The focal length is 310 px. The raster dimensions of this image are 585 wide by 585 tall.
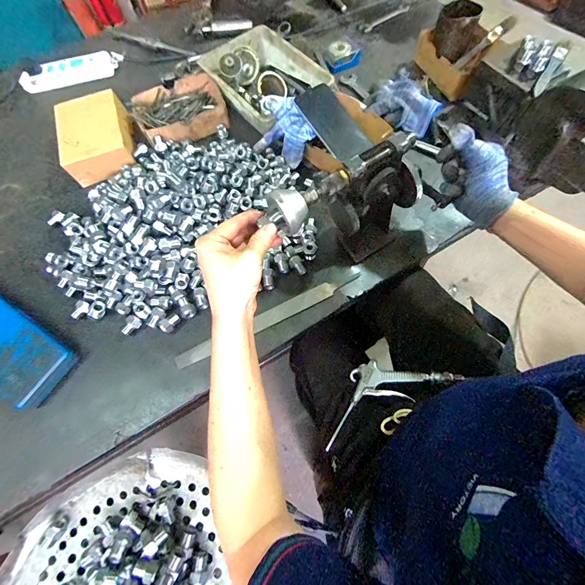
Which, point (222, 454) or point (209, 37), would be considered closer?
point (222, 454)

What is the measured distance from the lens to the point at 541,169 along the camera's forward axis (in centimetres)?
52.6

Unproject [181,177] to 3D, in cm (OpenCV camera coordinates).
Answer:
(-17.8, -18.7, 49.7)

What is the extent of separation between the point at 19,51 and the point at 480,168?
2326mm

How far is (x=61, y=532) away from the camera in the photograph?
16.26 inches

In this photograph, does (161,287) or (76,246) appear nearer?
(161,287)

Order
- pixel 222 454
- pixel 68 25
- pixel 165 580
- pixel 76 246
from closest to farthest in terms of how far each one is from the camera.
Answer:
pixel 222 454 < pixel 165 580 < pixel 76 246 < pixel 68 25

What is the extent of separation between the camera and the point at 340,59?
681mm

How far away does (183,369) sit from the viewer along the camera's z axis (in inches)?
17.70

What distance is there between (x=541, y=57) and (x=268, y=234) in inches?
20.91

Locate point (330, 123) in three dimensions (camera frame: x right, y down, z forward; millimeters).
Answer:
(70, -313, 560)

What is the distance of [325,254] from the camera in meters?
0.501

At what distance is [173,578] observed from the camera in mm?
369

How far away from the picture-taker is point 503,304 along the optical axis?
1.089 metres

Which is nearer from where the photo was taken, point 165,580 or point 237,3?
point 165,580

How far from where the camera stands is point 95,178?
590 mm

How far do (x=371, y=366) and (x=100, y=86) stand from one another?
35.05 inches

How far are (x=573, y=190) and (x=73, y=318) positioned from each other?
2.763 ft

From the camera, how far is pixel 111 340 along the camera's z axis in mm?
466

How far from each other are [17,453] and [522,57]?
3.043 feet

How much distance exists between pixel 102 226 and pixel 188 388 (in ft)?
0.963

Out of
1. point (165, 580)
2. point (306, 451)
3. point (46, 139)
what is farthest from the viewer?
point (306, 451)

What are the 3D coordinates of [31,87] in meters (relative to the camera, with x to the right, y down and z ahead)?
(-0.597, -0.470, 0.706)
